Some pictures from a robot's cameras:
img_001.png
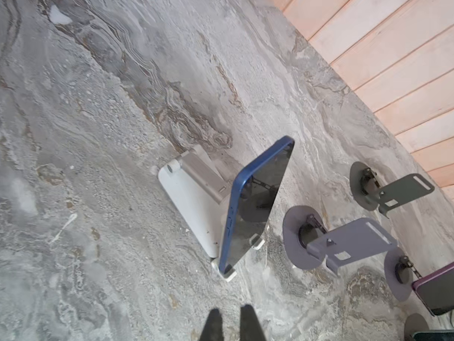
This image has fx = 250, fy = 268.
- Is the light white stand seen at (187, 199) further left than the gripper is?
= Yes
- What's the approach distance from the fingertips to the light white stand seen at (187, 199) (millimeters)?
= 175
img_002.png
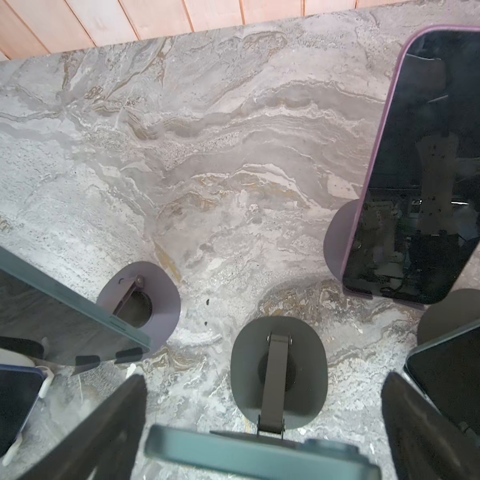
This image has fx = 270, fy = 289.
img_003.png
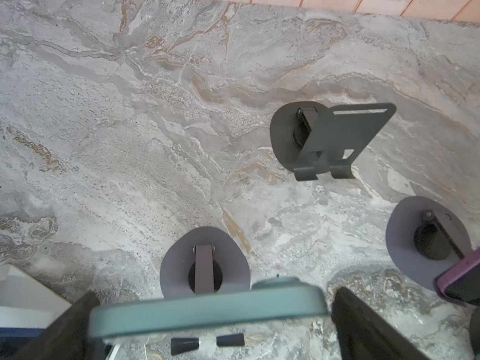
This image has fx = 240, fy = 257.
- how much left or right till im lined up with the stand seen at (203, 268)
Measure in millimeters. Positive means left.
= +8
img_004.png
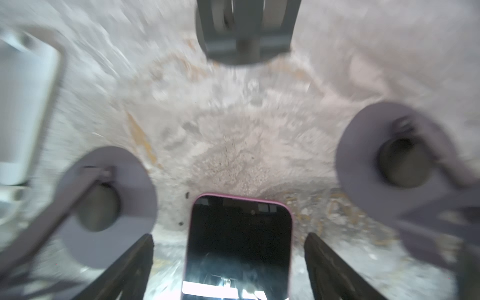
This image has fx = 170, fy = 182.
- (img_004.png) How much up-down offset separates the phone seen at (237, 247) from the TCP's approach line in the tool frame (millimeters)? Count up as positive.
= -25
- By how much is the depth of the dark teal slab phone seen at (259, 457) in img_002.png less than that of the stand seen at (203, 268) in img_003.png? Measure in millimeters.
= 138
